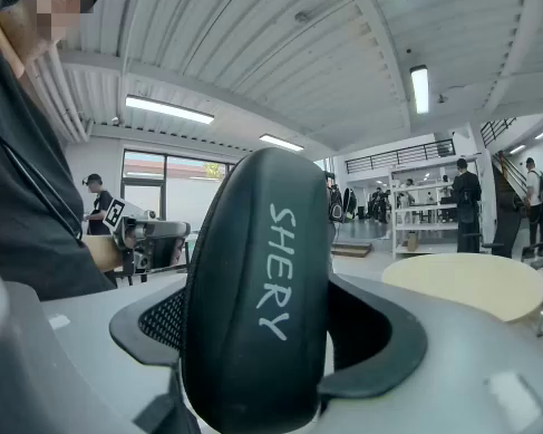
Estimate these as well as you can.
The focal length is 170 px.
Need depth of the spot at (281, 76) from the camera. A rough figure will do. Roughly 68 inches.
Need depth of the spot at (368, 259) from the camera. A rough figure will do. Roughly 134 inches.
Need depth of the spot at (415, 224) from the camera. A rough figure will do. Roughly 119 inches.
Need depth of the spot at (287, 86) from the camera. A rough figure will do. Roughly 76 inches.
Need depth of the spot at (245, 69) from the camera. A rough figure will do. Roughly 62 inches.
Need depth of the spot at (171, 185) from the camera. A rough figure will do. Roughly 138 inches.
